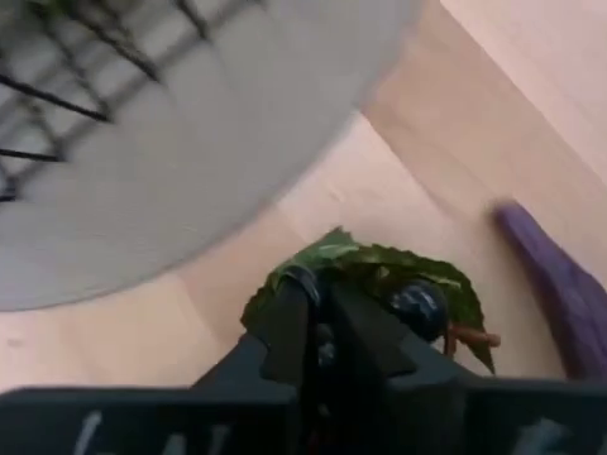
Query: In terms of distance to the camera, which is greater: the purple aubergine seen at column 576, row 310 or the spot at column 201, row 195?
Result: spot at column 201, row 195
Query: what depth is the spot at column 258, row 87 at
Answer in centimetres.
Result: 15.7
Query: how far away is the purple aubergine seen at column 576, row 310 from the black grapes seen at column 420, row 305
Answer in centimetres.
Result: 5.4
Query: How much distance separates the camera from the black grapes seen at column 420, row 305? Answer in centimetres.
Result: 10.6
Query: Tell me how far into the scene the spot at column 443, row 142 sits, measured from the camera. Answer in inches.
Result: 5.9
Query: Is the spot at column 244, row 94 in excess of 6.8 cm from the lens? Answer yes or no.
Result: Yes
